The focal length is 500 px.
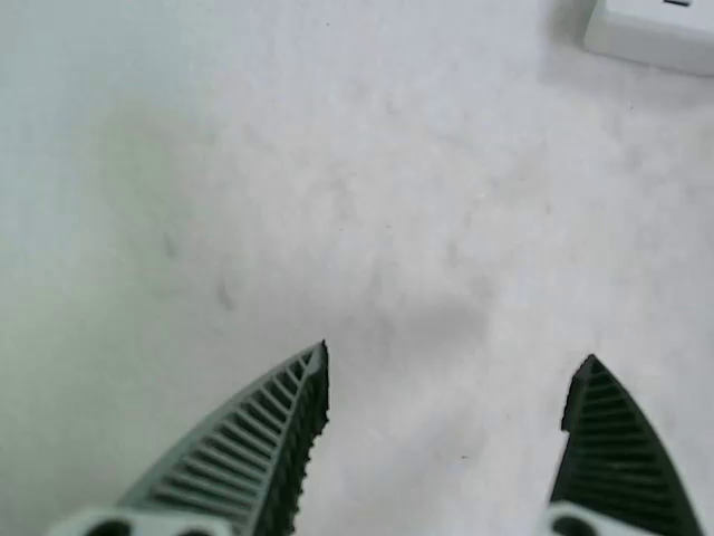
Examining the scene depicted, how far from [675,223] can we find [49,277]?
209mm

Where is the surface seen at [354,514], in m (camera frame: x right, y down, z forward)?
(-0.001, 0.076, 0.156)

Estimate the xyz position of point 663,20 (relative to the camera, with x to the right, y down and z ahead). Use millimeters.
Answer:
(84, -68, 138)

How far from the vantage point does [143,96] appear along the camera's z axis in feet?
0.608

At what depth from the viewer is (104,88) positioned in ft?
0.618

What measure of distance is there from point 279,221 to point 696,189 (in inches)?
5.07

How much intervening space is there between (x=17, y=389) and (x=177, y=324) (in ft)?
0.215

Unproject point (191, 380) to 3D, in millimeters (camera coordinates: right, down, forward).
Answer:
(-56, 38, 170)

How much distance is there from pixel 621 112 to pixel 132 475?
0.646ft

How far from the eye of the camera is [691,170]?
0.150m

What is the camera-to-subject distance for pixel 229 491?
0.268 feet

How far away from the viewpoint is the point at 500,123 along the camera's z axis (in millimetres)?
162

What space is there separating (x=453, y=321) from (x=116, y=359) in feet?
0.381

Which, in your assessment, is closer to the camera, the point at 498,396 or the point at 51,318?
the point at 498,396

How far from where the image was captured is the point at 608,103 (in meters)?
0.157

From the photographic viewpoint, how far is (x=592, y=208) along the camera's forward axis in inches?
6.06

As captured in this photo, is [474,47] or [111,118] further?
[111,118]

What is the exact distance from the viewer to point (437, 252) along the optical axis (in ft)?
0.526

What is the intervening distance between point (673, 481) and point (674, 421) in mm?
72

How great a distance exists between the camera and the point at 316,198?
0.169 m

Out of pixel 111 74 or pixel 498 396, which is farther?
pixel 111 74
